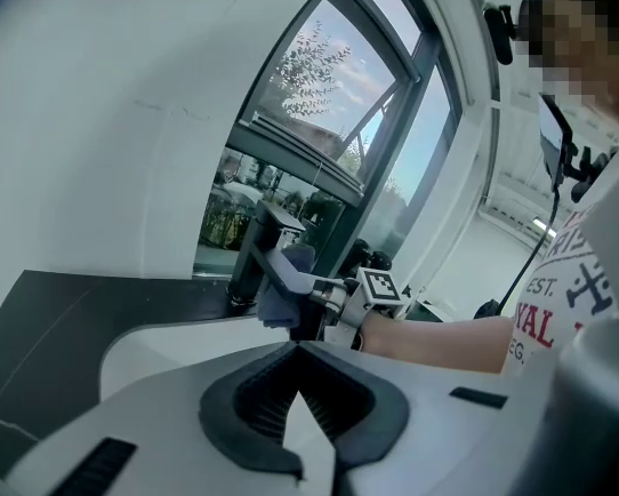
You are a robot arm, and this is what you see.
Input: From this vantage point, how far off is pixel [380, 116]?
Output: About 76.9 cm
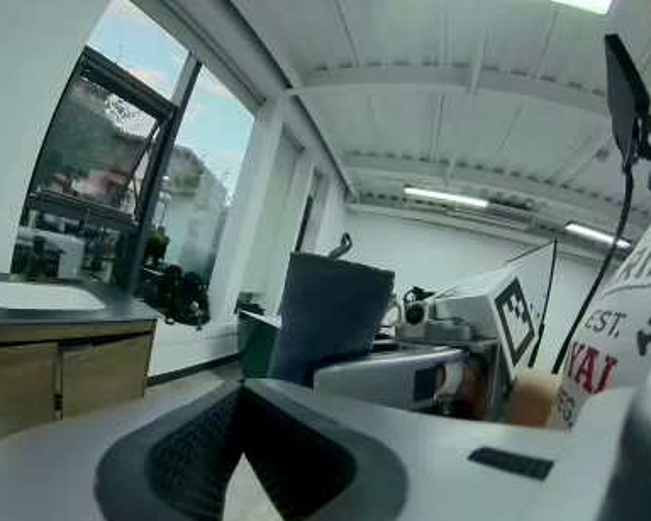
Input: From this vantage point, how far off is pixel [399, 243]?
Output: About 441.1 cm
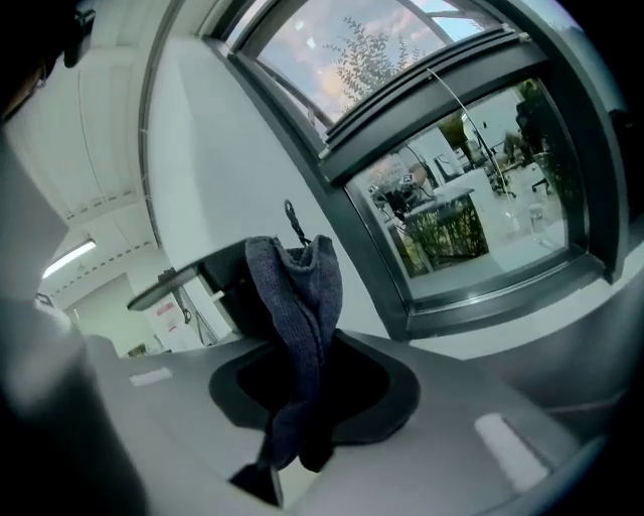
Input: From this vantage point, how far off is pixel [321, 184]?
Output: About 38.1 cm
